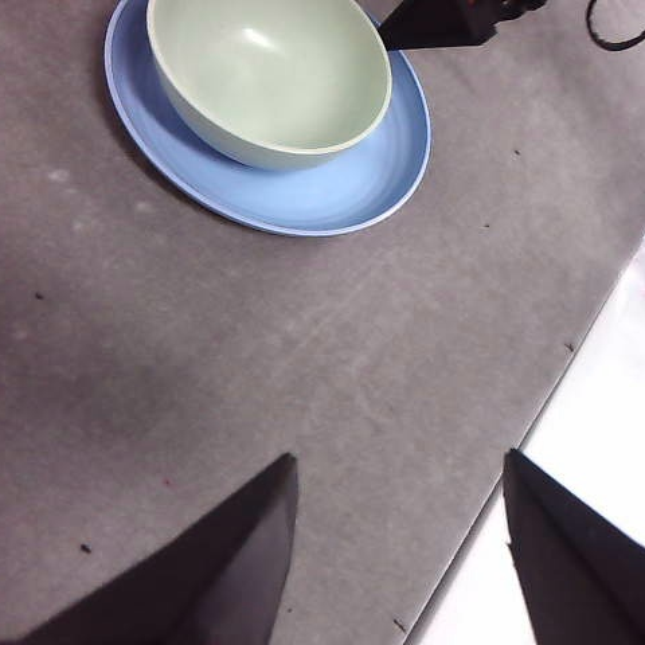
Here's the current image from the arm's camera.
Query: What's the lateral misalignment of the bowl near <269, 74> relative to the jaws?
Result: 9 centimetres left
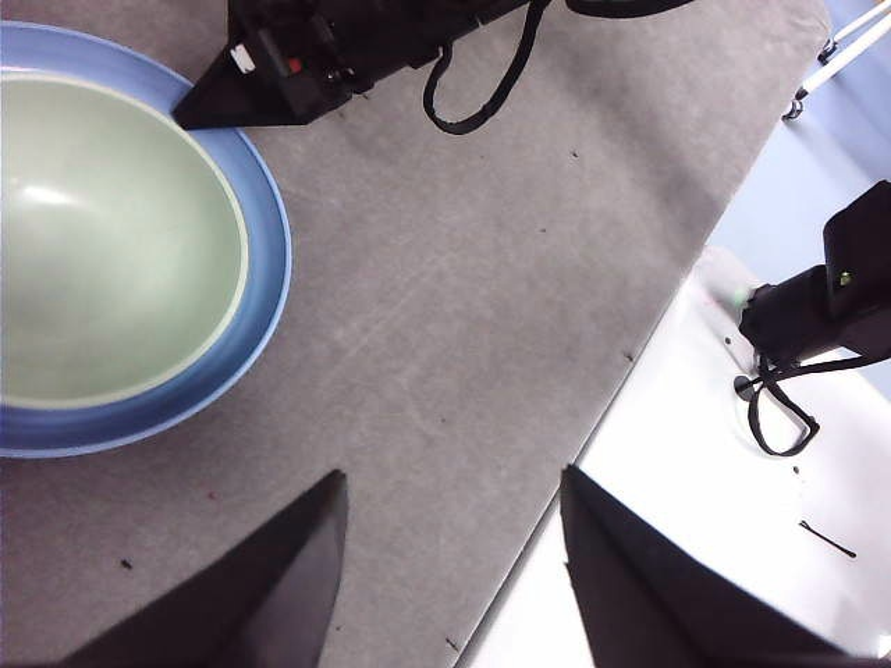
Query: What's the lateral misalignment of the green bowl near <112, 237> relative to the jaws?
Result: 17 centimetres left
